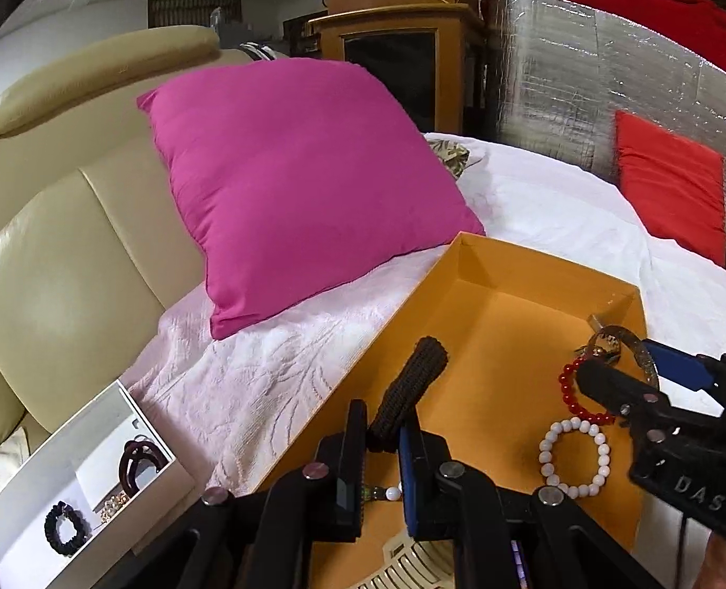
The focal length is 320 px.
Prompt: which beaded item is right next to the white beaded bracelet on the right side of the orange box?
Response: The red beaded bracelet is right next to the white one.

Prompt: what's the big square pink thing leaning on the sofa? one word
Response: cushion

Prompt: camera to the spot near x=387, y=580 distance pls
I need it in cm.
Response: 10cm

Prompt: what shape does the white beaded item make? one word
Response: circle

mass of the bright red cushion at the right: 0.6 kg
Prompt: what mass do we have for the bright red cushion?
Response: The bright red cushion's mass is 0.6 kg.

